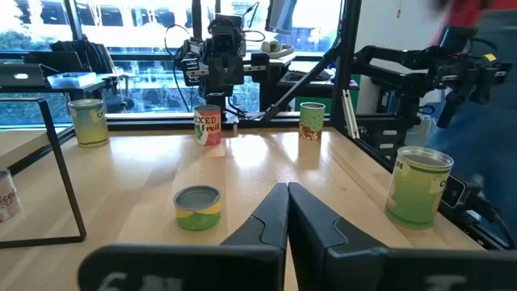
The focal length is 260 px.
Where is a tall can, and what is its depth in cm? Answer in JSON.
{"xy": [207, 112], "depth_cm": 60.9}
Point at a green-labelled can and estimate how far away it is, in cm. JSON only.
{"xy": [196, 200], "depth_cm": 37.6}
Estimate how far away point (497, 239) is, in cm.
34.5
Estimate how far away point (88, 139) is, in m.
0.606
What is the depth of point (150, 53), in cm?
290.5
